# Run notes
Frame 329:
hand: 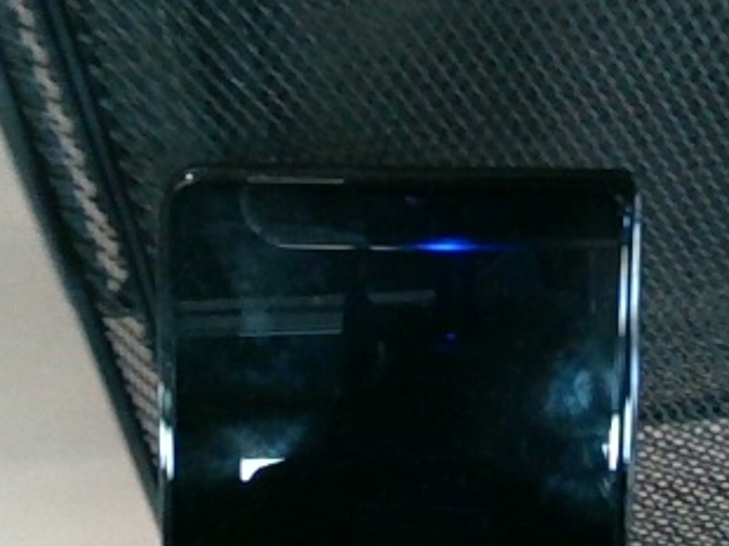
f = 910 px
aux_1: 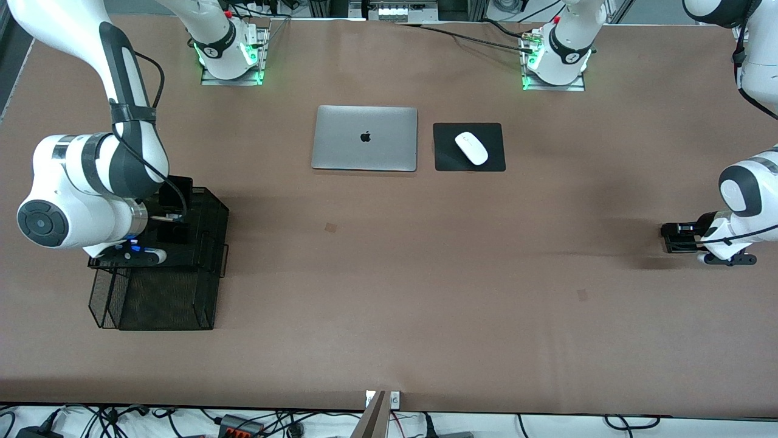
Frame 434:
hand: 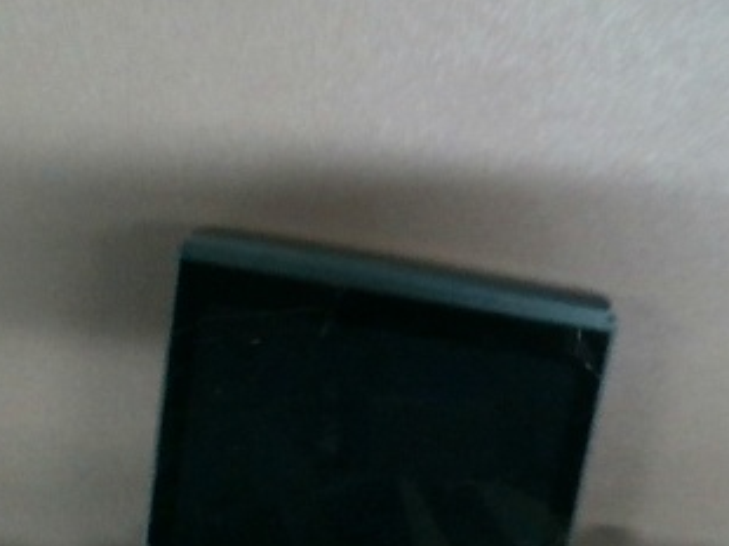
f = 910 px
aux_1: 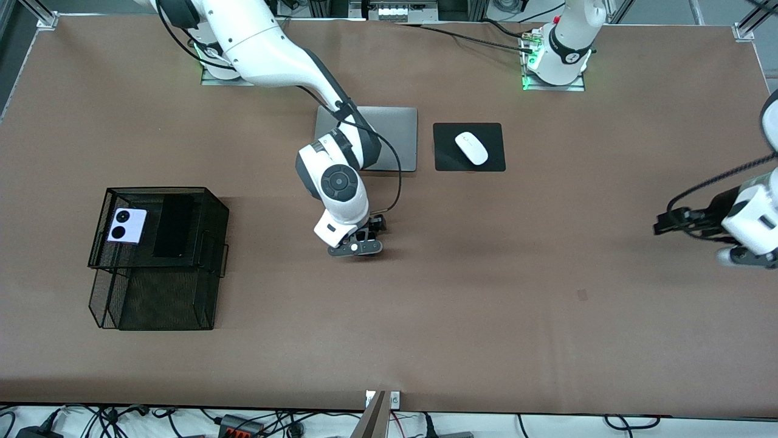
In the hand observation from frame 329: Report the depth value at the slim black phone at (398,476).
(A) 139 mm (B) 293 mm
A
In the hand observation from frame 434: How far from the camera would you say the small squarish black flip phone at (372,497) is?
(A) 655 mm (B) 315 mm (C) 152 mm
C
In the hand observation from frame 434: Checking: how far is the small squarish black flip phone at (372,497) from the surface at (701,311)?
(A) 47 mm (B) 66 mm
B
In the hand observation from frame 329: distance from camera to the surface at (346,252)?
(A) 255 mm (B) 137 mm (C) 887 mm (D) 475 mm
B
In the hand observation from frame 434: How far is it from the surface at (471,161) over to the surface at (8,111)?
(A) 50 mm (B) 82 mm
B
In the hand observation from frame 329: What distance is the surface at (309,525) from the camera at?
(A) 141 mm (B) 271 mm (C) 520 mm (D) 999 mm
A
